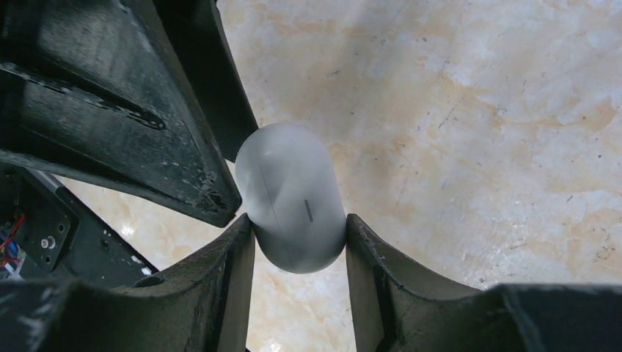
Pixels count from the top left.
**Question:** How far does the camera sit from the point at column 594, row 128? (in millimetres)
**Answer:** 185 millimetres.

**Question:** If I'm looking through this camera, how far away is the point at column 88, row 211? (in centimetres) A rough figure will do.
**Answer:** 33 centimetres.

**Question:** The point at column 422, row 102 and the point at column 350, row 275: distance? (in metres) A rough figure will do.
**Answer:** 0.14 metres.

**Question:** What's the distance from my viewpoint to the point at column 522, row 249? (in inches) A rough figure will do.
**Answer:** 8 inches.

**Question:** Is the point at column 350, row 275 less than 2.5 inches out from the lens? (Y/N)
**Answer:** N.

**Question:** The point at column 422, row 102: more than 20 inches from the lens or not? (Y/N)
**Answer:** N.

